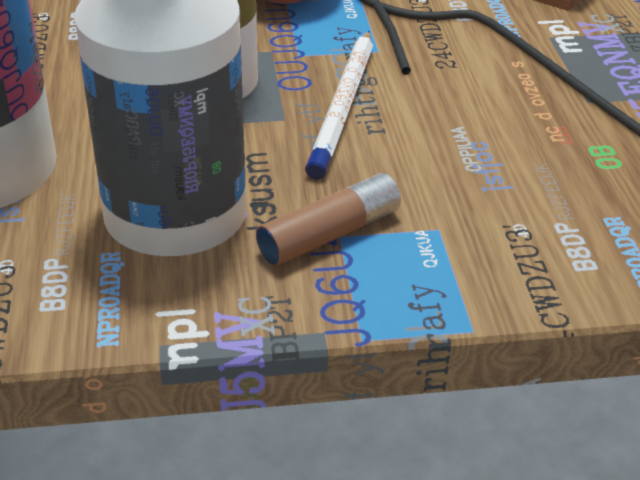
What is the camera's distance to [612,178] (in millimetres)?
502

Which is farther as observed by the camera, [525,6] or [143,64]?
[525,6]

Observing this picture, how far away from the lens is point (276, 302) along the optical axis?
0.433 meters

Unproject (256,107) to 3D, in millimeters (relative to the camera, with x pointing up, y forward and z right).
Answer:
(67, 545, -32)

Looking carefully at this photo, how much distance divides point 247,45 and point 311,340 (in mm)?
185

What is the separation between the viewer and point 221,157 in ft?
1.425

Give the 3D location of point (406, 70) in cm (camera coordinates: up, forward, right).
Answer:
(9.1, 57.5, 4.6)

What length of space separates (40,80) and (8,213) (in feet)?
0.199

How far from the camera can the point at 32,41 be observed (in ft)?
1.508

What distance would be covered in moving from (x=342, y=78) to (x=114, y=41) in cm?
18.2

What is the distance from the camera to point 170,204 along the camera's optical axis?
43.6cm

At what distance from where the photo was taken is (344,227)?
17.92 inches

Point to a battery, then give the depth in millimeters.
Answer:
(327, 219), 450 millimeters

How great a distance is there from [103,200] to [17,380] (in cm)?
9.1

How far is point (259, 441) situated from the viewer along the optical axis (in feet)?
4.863

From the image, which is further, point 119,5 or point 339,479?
point 339,479

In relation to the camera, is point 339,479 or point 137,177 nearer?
point 137,177

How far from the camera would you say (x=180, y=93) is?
1.328 feet
